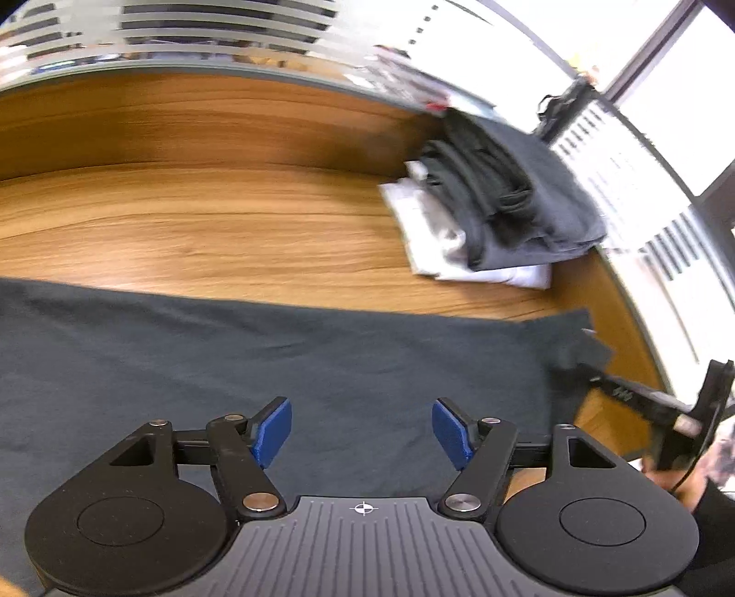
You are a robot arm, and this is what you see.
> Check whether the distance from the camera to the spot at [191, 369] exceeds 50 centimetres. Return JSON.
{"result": false}
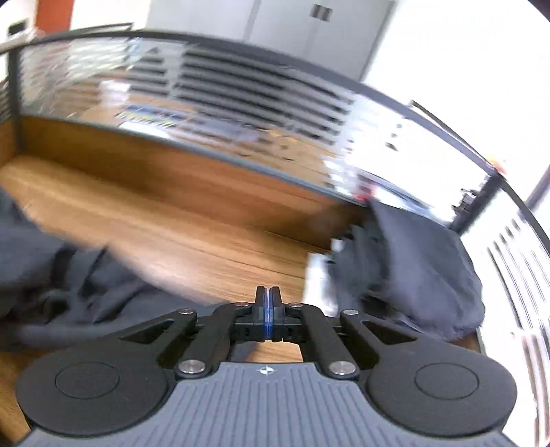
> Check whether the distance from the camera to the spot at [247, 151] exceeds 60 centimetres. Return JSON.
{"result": false}
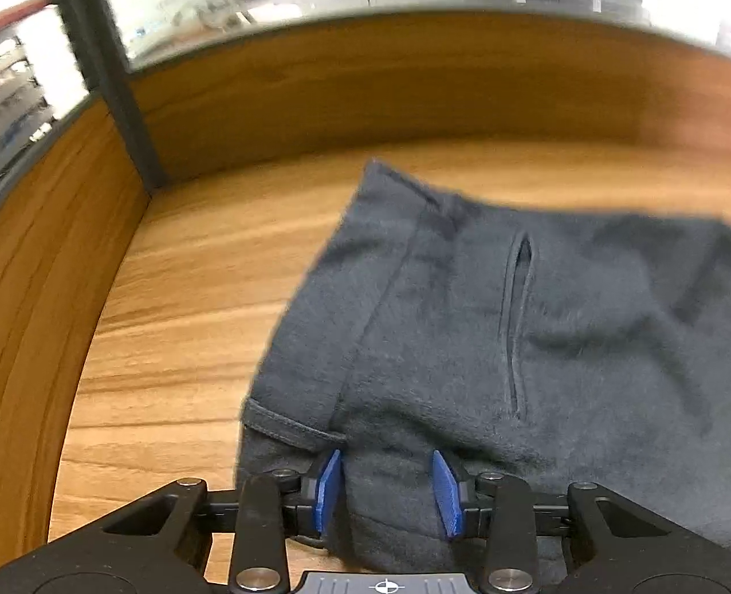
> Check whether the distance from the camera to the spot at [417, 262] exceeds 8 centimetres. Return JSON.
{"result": true}
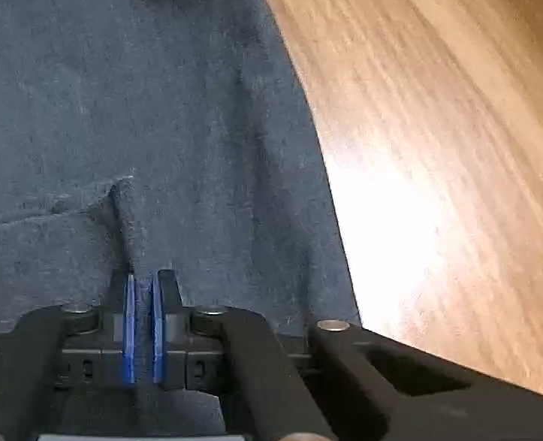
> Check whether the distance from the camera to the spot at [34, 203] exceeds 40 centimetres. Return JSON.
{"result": false}
